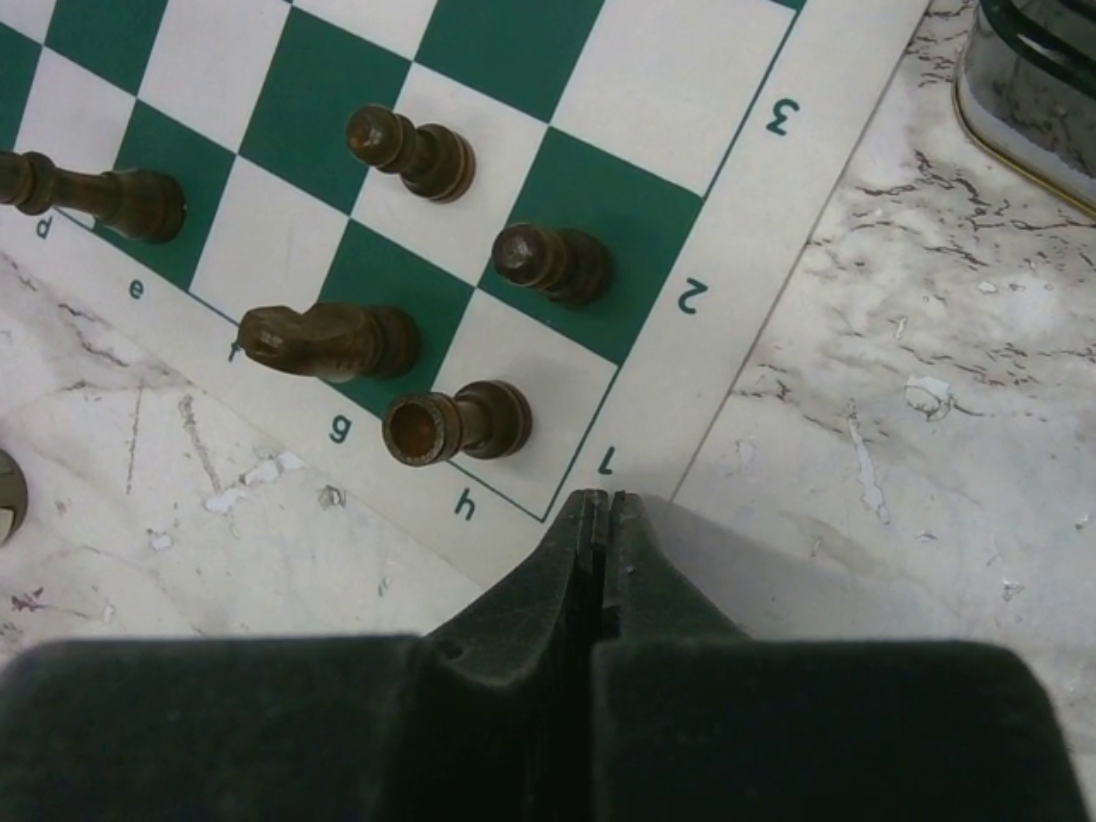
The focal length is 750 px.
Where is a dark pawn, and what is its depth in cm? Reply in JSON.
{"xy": [423, 153], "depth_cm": 14.7}
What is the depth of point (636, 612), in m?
0.085
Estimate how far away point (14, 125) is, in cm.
20.2
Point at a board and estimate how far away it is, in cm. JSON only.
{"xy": [656, 115], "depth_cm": 14.5}
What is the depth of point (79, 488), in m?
0.205
